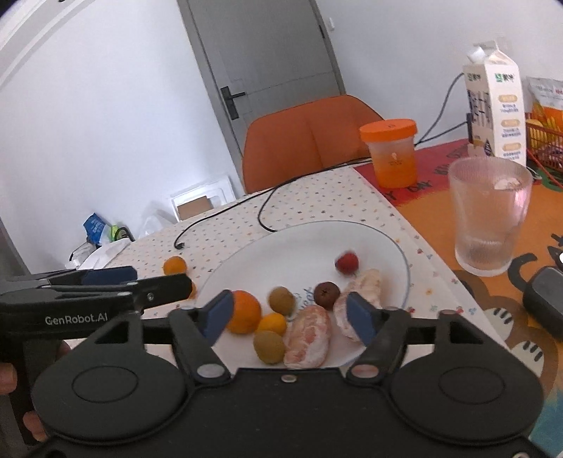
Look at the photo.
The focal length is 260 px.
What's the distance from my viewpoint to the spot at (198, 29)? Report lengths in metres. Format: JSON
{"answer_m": 1.27}
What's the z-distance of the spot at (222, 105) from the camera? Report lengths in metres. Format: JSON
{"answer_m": 1.54}
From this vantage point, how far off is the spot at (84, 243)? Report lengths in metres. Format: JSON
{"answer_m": 1.66}
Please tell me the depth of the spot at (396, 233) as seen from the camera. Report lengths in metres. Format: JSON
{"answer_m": 0.30}
